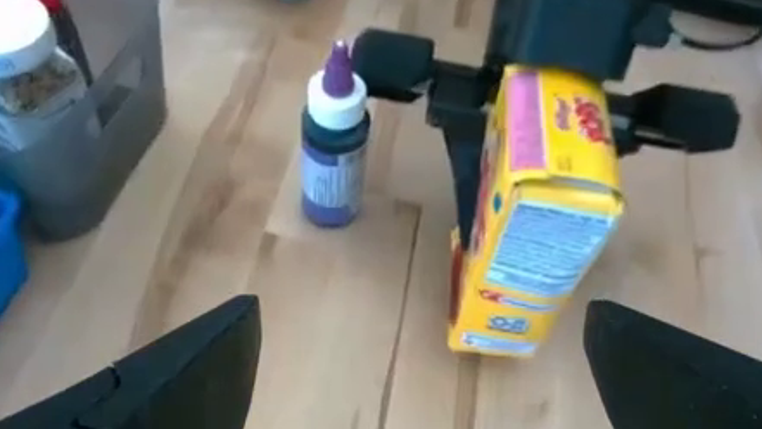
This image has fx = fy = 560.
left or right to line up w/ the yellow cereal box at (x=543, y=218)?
Right.
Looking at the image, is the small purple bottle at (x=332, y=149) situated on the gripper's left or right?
Left.
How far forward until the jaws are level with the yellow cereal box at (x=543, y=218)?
8.7 centimeters.
